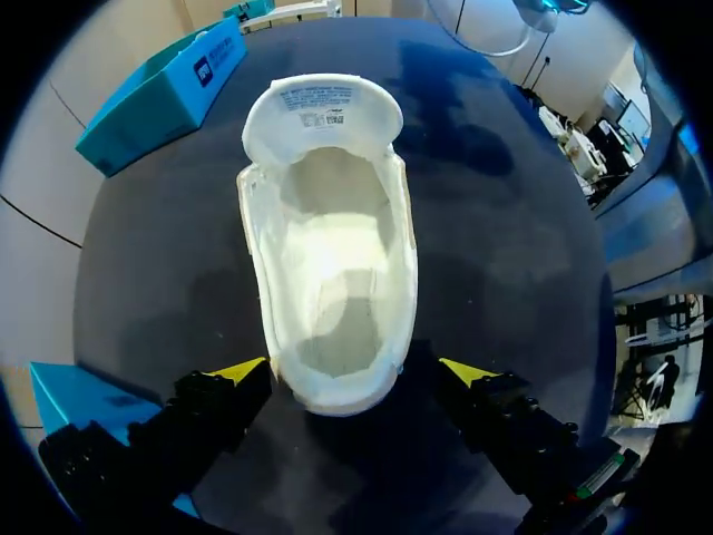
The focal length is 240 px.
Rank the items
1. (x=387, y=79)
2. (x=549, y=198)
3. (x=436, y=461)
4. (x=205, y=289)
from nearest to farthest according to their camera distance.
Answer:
(x=436, y=461), (x=205, y=289), (x=549, y=198), (x=387, y=79)

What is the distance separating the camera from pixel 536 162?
24.8 cm

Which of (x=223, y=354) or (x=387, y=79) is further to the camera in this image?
(x=387, y=79)

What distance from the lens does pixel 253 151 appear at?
9.2 centimetres

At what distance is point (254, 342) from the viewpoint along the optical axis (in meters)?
0.194

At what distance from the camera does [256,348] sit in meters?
0.193

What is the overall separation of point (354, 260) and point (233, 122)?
0.296 m

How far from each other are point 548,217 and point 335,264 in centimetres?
27.9

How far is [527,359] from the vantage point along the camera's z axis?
0.184m

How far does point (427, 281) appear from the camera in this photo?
0.675ft

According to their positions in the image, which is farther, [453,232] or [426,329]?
[453,232]

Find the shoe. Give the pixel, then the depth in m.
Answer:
(329,244), 0.202 m

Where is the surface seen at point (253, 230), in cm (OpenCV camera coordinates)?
(-5.3, -2.3, 11.5)

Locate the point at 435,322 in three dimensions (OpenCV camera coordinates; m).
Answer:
(0.072, 0.044, 0.197)

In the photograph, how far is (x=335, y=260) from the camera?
20.2 centimetres

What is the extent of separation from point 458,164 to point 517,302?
0.171m

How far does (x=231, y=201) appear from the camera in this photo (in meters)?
0.232

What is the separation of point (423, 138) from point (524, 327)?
0.247 metres
